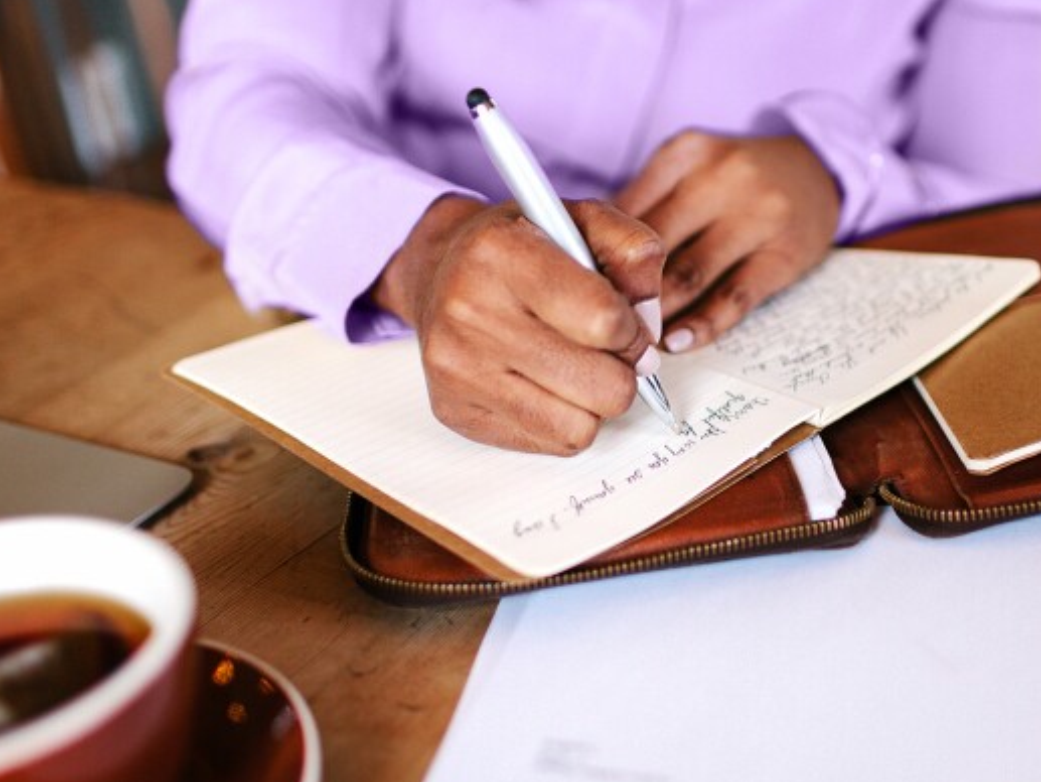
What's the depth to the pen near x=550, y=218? That's 50.7 centimeters.
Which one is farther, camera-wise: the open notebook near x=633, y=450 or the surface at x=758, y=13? The surface at x=758, y=13, by depth.
